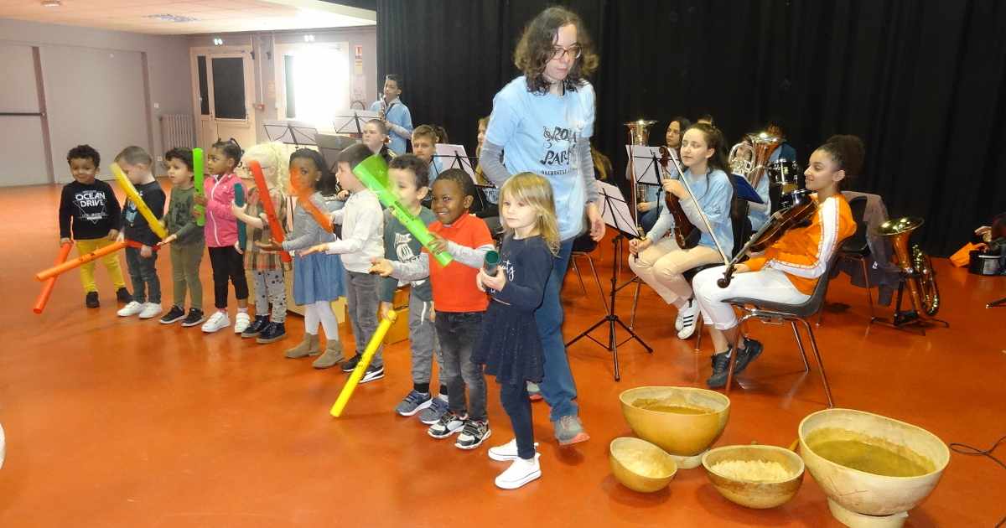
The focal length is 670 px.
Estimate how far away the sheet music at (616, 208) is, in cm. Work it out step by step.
Endpoints: (601, 181), (625, 234)
Actual span ≈ 35.1 cm
Apparent span = √((625 - 601)² + (234 - 181)²) = 58 px
Distance from the camera = focal length · actual span / apparent span = 670 · 35.1 / 58 = 405.5 cm
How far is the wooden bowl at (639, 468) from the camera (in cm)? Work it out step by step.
Endpoints: (610, 464), (677, 464)
Actual span ≈ 26.8 cm
Apparent span = 677 - 610 = 67 px
Distance from the camera = focal length · actual span / apparent span = 670 · 26.8 / 67 = 268.0 cm
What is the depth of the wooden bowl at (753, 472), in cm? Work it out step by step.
Endpoints: (701, 465), (804, 465)
Actual span ≈ 38.1 cm
Apparent span = 804 - 701 = 103 px
Distance from the camera = focal length · actual span / apparent span = 670 · 38.1 / 103 = 247.8 cm
